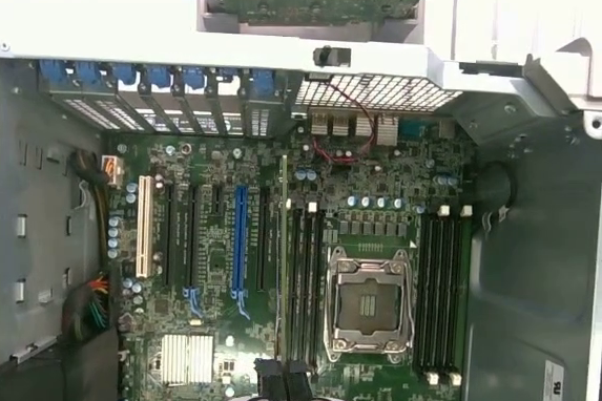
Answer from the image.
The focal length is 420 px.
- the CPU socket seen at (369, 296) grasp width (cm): 7.8
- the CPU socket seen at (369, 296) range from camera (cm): 36.8
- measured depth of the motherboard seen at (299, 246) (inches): 14.4
